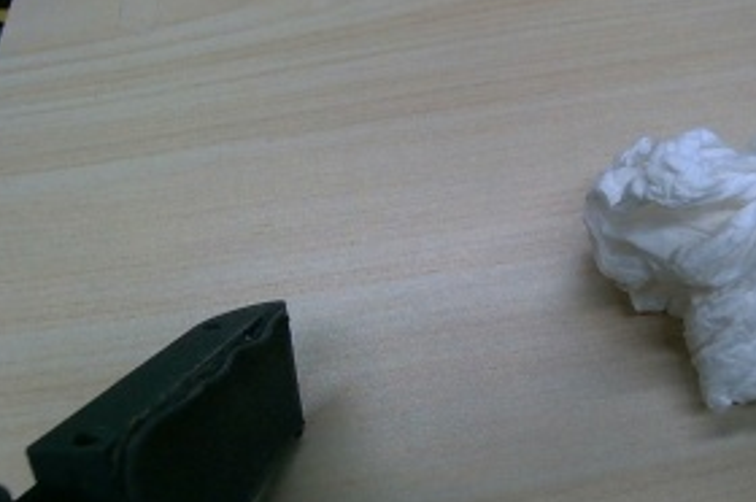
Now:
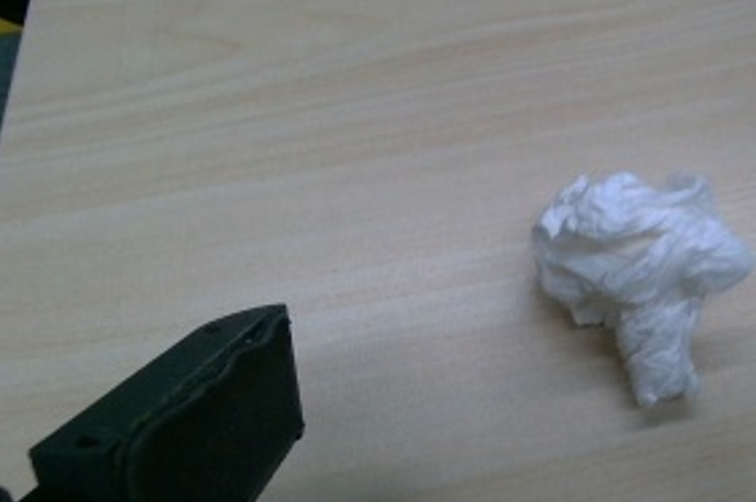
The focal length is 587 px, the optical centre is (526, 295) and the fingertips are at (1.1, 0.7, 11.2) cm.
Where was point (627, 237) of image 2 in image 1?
[706, 205]
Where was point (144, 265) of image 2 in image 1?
[135, 232]
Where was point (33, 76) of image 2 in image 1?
[25, 24]
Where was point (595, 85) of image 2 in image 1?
[653, 42]
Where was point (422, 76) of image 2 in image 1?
[456, 30]
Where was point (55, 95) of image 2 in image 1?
[47, 45]
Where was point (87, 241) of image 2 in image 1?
[73, 204]
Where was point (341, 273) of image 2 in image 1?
[359, 247]
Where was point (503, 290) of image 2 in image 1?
[548, 270]
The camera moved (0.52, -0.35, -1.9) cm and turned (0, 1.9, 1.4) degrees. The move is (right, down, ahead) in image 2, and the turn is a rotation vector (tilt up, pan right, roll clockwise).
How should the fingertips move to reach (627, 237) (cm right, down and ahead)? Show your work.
Same point in image 1: (706, 205)
Lens distortion: small
With the camera's turn undone = (706, 205) rotated by (0, -1.9, -1.4) degrees = (683, 202)
Disparity in x = 683 − 627 = 56 px
Pixels from centre = 683 − 526 = 157 px
Depth = (focal length × move right − pixels from centre × move ahead) / disparity = (587 × 0.52 − 157 × (-1.9)) / 56 = (305.24 − (-298.3)) / 56 = 603.54 / 56 = 10.8 cm
Right of the camera = (x − centre x) × depth / focal length = (627 − 526) × 10.8 / 587 = 1.9 cm
Down from the camera = (y − centre y) × depth / focal length = (237 − 295) × 10.8 / 587 = -1.1 cm
Offset = (right, down, depth) − fingertips = (1.9, -1.1, 10.8) − (1.1, 0.7, 11.2) = (0.8, -1.8, -0.4) cm
Between the fingers? maybe
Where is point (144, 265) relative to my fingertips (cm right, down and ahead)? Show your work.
Same point in image 1: (135, 232)
Lens distortion: small
With the camera's turn undone = (135, 232) rotated by (0, -1.9, -1.4) degrees = (105, 241)
Disparity in x = 105 − 144 = -39 px
Pixels from centre = 105 − 526 = -421 px
Depth = (focal length × move right − pixels from centre × move ahead) / disparity = (587 × 0.52 − (-421) × (-1.9)) / (-39) = (305.24 − 799.9) / (-39) = -494.66 / (-39) = 12.7 cm
Right of the camera = (x − centre x) × depth / focal length = (144 − 526) × 12.7 / 587 = -8.3 cm
Down from the camera = (y − centre y) × depth / focal length = (265 − 295) × 12.7 / 587 = -0.6 cm
Offset = (right, down, depth) − fingertips = (-8.3, -0.6, 12.7) − (1.1, 0.7, 11.2) = (-9.4, -1.3, 1.5) cm
Between the fingers? no
